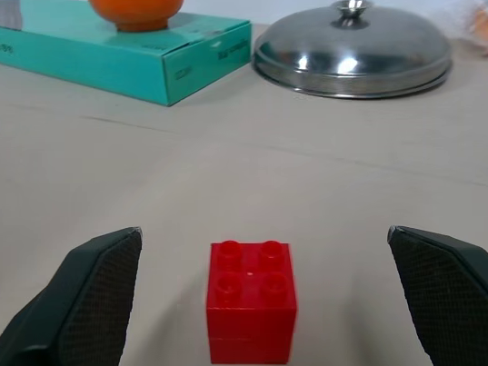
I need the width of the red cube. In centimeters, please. 3
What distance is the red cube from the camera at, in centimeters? 11
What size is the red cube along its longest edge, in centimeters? 4
